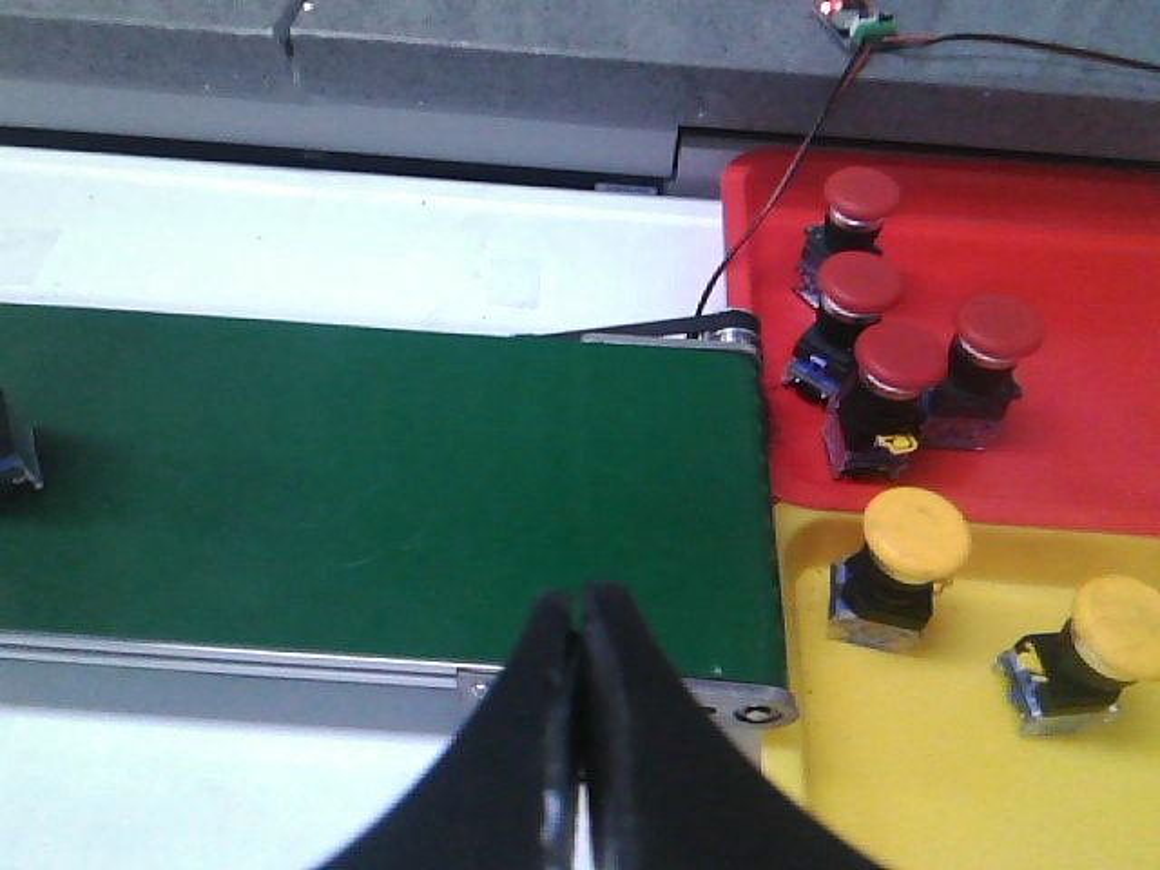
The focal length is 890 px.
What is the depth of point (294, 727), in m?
0.346
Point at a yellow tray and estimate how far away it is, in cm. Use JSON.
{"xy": [908, 756], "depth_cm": 35.1}
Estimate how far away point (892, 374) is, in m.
0.372
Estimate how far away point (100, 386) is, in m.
0.362
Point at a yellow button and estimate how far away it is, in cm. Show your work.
Location: (916, 533)
Endpoints: (868, 544), (967, 524)
Size in the image = √((967 − 868)² + (544 − 524)²) = 101 px
Physical size ≈ 3.7 cm
Depth = focal length × physical size ÷ size in the image = 890 × 3.7 ÷ 101 = 32.6 cm
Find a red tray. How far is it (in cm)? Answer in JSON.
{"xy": [1061, 236], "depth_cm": 53.8}
